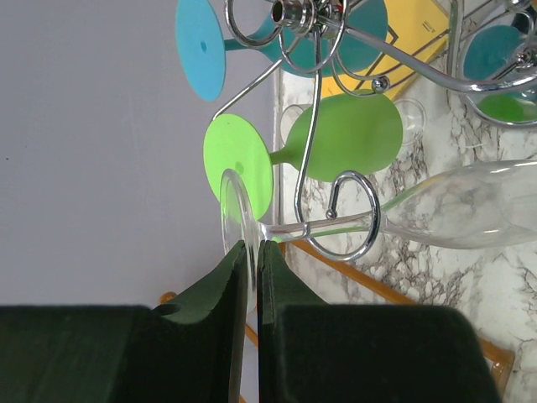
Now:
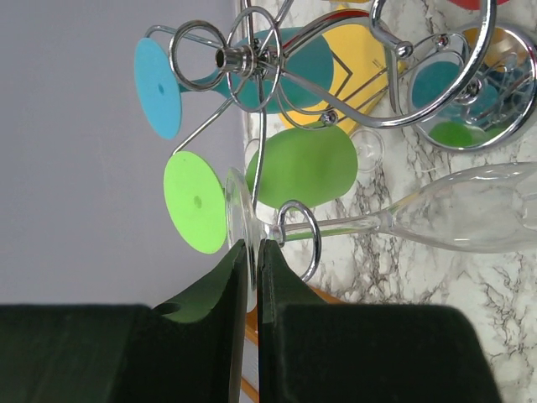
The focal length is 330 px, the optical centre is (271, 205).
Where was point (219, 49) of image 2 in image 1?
[277, 1]
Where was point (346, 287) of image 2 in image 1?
[372, 262]
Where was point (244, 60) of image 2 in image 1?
[304, 15]
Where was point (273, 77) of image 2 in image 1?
[331, 35]
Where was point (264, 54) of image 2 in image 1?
[325, 8]
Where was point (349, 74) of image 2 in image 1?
[394, 38]
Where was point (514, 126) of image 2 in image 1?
out of view
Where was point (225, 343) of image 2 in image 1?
on the gripper
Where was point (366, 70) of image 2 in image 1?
[414, 34]
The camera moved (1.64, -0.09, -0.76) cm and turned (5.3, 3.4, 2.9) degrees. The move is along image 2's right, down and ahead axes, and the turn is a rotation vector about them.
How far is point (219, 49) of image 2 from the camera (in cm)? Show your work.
Match in image 1: (277, 1)
Lens distortion: small
Corrected for the turn = (277, 1) rotated by (-5.3, -3.4, -2.9) degrees = (249, 41)
Parallax in x = 249 - 219 = 30 px
Pixels from centre = 249 - 271 = -22 px
Depth = (focal length * move right - pixels from centre * move ahead) / parallax = (330 * 1.64 - (-22) * (-0.76)) / 30 = (541.2 - 16.72) / 30 = 524.48 / 30 = 17.5 cm
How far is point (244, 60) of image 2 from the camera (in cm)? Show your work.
Match in image 1: (304, 15)
Lens distortion: small
Corrected for the turn = (304, 15) rotated by (-5.3, -3.4, -2.9) degrees = (275, 53)
Parallax in x = 275 - 244 = 31 px
Pixels from centre = 275 - 271 = 4 px
Depth = (focal length * move right - pixels from centre * move ahead) / parallax = (330 * 1.64 - 4 * (-0.76)) / 31 = (541.2 - (-3.04)) / 31 = 544.24 / 31 = 17.6 cm
